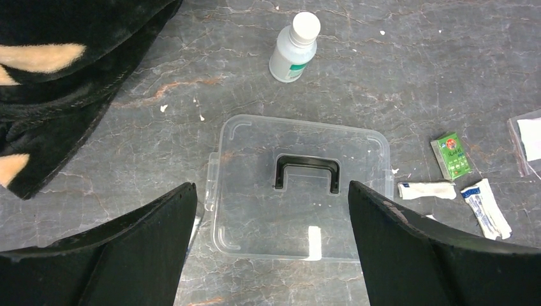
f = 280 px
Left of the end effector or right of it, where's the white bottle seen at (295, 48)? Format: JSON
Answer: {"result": "right"}
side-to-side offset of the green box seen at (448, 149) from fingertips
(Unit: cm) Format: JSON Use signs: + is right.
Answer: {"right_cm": 24.1}
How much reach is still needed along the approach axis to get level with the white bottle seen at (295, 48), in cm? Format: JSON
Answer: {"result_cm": 19.3}
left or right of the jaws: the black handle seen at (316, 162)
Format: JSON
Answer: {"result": "right"}
